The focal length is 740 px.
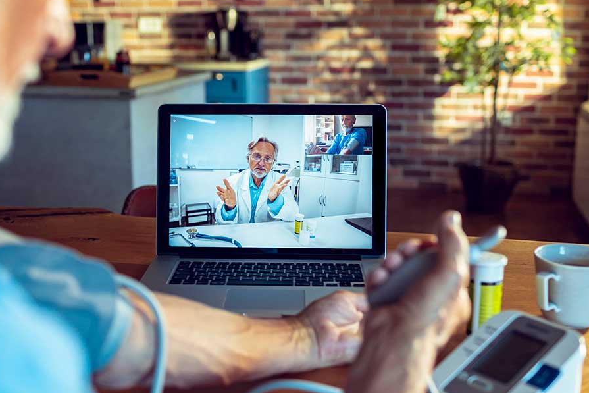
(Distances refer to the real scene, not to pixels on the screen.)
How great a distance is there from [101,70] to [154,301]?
305cm

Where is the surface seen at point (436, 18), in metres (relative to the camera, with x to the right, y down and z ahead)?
(0.93, -1.17, 4.89)

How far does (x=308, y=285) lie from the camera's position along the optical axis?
1.16m

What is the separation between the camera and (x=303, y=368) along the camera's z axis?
0.89 metres

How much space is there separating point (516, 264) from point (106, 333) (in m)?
0.77

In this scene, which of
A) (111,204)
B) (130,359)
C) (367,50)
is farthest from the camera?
(367,50)

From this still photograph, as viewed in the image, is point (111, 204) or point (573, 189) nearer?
point (111, 204)

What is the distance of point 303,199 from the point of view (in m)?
1.26

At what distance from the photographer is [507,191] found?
4.48 m

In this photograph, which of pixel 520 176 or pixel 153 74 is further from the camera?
pixel 520 176

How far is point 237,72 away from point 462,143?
163cm

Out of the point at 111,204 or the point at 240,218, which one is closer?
the point at 240,218

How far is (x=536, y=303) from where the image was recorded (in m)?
1.09

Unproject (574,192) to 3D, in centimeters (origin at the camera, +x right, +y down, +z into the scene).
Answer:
(175, -2, 470)

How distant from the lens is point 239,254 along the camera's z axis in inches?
49.7

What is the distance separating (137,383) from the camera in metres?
0.81

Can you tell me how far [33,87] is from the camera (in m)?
3.34

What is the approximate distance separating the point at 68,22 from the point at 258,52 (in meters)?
4.76

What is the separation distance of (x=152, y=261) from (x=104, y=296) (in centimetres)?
52

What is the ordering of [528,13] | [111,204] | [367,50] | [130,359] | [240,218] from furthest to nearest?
1. [367,50]
2. [528,13]
3. [111,204]
4. [240,218]
5. [130,359]

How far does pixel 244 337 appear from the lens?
887 mm

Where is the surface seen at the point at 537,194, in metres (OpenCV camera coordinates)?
(1.66, -0.01, 5.11)

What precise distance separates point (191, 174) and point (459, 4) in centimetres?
352
